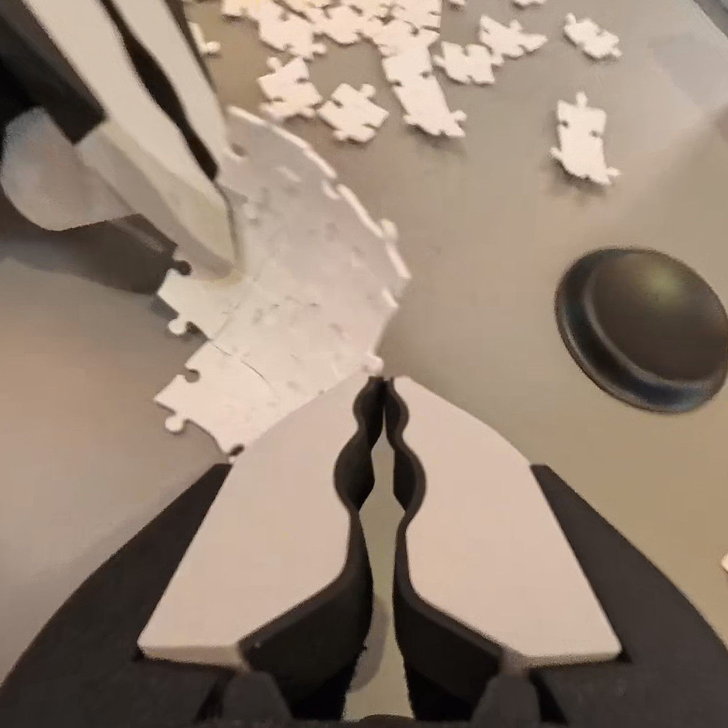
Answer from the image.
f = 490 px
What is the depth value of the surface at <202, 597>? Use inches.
2.6 inches.
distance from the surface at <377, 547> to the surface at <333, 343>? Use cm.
7.4 centimeters.
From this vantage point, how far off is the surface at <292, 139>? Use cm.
15.8 centimeters.
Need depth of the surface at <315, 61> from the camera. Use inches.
11.1 inches.
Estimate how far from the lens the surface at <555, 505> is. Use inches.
3.2 inches.
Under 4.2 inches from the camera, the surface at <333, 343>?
Nope.
